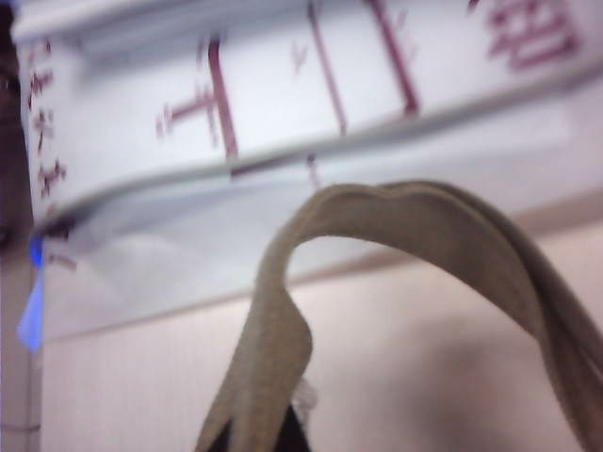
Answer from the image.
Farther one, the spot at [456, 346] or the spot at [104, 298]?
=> spot at [104, 298]
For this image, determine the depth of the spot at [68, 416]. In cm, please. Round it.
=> 21
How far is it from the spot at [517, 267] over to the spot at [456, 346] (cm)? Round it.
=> 4
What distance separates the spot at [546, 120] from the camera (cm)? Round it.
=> 18
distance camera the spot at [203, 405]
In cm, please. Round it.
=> 20
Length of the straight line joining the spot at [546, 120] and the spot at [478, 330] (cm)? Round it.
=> 9
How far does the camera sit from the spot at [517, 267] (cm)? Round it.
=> 17
